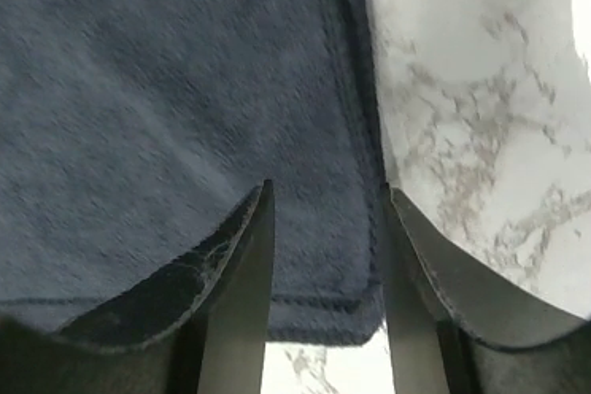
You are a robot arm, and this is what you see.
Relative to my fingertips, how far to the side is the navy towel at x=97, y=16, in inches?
left 2.6
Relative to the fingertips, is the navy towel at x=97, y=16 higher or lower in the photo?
higher
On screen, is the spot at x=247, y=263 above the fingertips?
no
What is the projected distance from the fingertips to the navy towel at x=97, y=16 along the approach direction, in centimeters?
5.7
